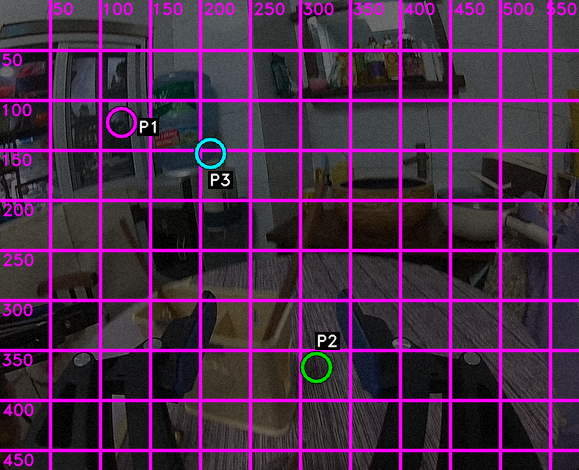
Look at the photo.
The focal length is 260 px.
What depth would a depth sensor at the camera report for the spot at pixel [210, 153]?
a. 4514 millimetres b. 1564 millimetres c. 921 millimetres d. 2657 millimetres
c
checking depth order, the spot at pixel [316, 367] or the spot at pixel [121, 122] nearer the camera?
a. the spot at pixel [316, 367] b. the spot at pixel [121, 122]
a
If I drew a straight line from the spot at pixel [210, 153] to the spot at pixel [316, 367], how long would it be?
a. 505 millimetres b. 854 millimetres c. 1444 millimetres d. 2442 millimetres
b
